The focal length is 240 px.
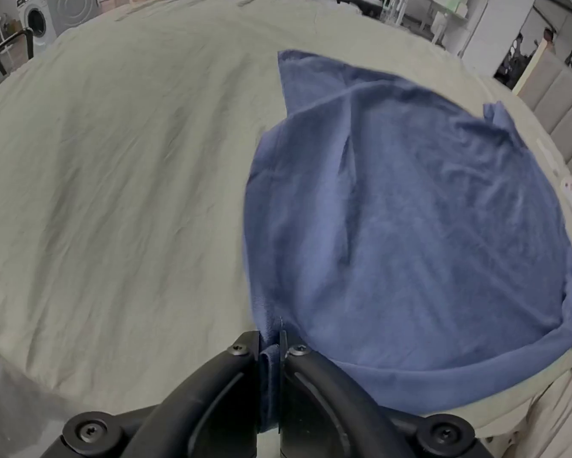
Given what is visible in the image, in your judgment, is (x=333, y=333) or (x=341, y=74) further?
(x=341, y=74)

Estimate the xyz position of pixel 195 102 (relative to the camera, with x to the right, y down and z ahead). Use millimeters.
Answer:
(-102, -146, 242)

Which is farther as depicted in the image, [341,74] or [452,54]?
[452,54]

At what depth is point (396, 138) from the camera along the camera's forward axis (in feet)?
0.871

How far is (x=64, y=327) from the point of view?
4.75 inches

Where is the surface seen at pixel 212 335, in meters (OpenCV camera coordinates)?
(-0.047, 0.070, 0.143)

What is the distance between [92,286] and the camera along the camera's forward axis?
13.9cm

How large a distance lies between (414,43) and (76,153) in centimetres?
95.2

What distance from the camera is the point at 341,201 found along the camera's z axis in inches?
7.62

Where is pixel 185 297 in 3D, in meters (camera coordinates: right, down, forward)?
(-0.068, 0.047, 0.151)

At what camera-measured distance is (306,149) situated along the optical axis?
0.216m

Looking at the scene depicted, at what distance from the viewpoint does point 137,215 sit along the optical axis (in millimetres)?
170

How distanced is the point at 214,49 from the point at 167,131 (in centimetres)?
22.2

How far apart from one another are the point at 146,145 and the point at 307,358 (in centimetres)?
22.9

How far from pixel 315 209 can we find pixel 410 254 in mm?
92

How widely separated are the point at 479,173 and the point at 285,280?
334 millimetres

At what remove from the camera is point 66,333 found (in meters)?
0.119

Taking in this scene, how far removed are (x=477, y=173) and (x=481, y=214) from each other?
8.3 cm

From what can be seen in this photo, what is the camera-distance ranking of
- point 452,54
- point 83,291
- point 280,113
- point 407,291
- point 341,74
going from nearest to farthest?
point 83,291
point 407,291
point 280,113
point 341,74
point 452,54

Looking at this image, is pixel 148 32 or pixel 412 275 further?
pixel 148 32

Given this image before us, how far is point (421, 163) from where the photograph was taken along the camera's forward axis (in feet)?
0.837

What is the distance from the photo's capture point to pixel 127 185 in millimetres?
180

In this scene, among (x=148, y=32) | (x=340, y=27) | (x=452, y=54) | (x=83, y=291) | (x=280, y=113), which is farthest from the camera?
(x=452, y=54)
